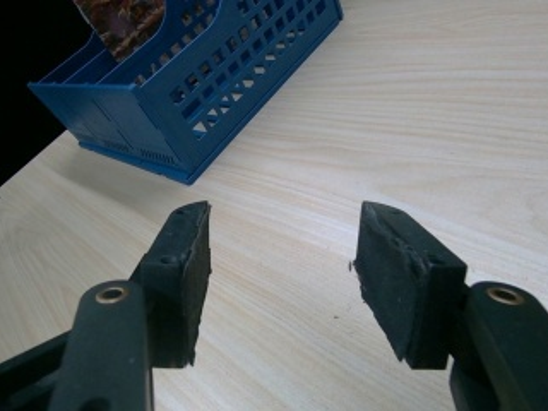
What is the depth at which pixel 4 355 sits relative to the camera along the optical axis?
0.851 ft

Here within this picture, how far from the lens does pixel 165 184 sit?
332 mm

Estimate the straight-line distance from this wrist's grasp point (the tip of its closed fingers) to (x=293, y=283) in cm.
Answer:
10.7

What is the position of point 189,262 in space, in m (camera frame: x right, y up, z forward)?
(-0.017, -0.012, 0.075)

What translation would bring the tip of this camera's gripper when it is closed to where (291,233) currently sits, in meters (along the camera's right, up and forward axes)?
(0.009, -0.012, 0.125)

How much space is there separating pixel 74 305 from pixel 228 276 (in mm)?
129

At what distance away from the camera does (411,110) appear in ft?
0.894

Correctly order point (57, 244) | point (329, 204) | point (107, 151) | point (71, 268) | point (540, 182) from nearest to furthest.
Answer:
1. point (540, 182)
2. point (329, 204)
3. point (71, 268)
4. point (57, 244)
5. point (107, 151)

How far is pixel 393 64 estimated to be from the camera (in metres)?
0.321

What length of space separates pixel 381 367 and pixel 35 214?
385 mm

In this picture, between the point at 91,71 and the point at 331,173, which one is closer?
the point at 331,173

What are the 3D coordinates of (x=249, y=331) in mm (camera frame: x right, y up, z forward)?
(-14, -68, 202)

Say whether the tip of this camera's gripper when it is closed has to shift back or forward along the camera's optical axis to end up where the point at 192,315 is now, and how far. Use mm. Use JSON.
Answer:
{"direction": "back", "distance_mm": 33}

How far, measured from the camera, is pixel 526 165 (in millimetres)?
208

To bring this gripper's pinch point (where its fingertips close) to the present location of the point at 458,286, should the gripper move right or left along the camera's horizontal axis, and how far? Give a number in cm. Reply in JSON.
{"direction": "right", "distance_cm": 3.2}

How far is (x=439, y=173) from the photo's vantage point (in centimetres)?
22.7

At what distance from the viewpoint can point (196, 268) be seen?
8.2 cm

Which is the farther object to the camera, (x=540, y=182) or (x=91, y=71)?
(x=91, y=71)

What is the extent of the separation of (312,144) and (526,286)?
167 mm

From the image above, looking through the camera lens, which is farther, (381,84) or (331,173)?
(381,84)

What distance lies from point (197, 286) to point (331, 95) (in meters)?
0.274

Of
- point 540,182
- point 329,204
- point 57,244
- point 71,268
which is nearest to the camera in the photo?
point 540,182

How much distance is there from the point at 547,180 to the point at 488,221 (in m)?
0.037

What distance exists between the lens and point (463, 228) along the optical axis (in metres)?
0.197

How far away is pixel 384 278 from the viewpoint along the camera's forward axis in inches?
3.41

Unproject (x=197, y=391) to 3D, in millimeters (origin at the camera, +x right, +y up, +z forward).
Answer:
(-39, -96, 189)

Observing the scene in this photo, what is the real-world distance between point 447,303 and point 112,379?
59mm
